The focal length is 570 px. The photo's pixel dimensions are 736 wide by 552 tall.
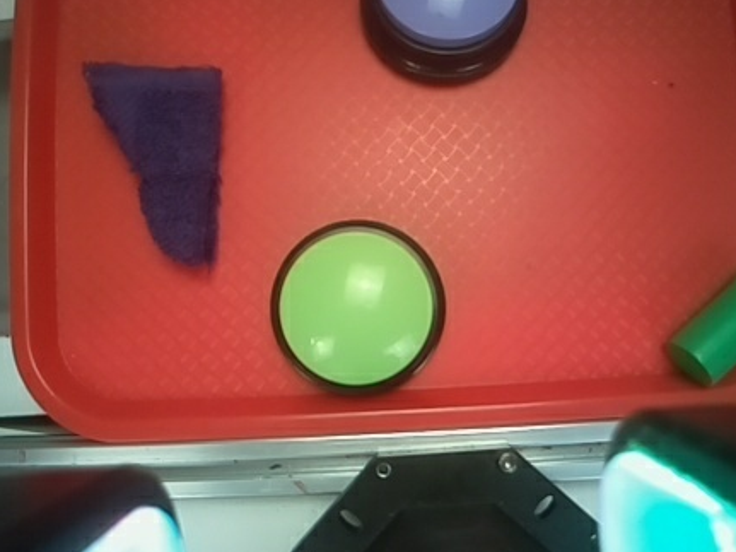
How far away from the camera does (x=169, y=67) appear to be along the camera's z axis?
0.300m

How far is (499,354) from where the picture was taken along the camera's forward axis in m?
0.286

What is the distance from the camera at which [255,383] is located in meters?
0.289

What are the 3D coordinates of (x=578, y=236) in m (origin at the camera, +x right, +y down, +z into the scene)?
(0.110, -0.021, 0.291)

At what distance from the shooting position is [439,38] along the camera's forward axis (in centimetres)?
27.2

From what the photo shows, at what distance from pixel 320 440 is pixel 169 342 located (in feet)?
0.306

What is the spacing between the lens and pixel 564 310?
288 millimetres

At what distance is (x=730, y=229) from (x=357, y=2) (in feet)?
0.775

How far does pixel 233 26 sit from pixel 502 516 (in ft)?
0.930

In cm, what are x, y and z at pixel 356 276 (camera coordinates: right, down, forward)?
(-0.6, 0.0, 25.8)

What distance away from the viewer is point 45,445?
0.944ft

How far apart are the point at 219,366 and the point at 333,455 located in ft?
0.244

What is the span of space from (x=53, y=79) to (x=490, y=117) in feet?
0.778

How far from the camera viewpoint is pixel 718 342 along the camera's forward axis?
0.259 meters

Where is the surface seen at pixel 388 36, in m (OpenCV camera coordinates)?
(0.010, -0.121, 0.286)

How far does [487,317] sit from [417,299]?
0.052m

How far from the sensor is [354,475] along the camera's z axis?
0.267m

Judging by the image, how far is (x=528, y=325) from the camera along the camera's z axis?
11.31 inches
